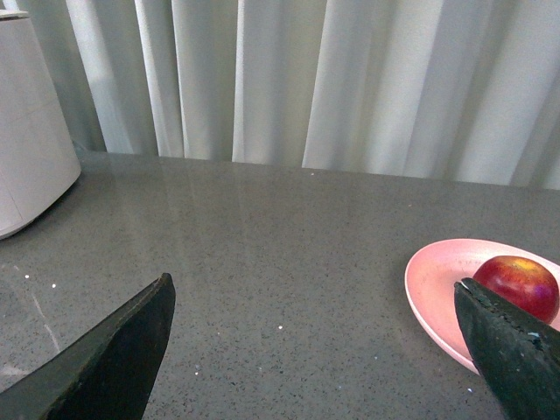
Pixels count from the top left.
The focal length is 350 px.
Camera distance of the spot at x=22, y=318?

Looking through the camera, the spot at x=22, y=318 is about 0.393 m away.

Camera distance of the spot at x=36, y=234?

Looking through the camera, the spot at x=36, y=234 is about 0.534 m away.

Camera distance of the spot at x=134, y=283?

Looking through the camera, the spot at x=134, y=283 is about 0.442 m away.

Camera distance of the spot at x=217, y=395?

Looking through the camera, the spot at x=217, y=395 is about 0.316 m away.

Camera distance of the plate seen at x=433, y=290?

Looking through the camera, the plate seen at x=433, y=290 is about 0.427 m away.

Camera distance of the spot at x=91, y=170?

Looking through the camera, the spot at x=91, y=170 is about 0.730 m away.

